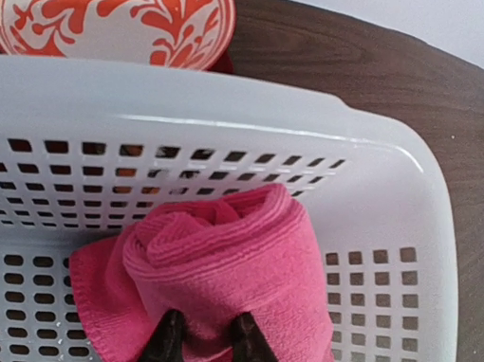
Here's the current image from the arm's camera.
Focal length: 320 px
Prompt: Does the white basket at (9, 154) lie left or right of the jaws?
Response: left

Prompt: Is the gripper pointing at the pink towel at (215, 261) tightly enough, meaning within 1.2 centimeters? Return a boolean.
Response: false

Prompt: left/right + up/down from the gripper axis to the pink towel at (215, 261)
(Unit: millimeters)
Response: right: 2 / up: 22

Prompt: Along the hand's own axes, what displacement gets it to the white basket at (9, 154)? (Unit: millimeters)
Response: left: 55 / up: 56 / forward: 8

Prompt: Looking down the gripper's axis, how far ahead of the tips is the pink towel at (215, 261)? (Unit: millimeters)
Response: 7

